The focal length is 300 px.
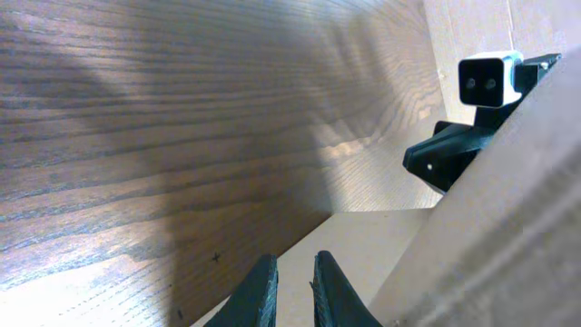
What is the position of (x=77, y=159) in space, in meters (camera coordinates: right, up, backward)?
(-0.106, 0.002, -0.143)

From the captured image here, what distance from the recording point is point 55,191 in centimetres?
13.5

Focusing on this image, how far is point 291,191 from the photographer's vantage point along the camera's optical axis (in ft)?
0.87

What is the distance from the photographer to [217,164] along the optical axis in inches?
8.16

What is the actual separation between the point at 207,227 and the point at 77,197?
2.98 inches

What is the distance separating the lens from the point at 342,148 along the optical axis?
0.35 metres

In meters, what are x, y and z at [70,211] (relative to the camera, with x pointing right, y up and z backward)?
(-0.106, -0.023, -0.138)

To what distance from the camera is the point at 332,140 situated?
1.091 ft

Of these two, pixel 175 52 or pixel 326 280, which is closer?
pixel 326 280

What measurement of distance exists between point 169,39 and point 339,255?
18.1cm

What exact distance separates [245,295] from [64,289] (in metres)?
0.12

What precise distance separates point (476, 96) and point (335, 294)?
0.25 meters

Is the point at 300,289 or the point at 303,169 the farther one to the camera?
the point at 303,169

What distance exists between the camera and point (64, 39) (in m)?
0.14

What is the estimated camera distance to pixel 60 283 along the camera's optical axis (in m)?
0.13

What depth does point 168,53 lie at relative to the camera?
0.19 meters

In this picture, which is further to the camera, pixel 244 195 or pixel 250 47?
pixel 250 47
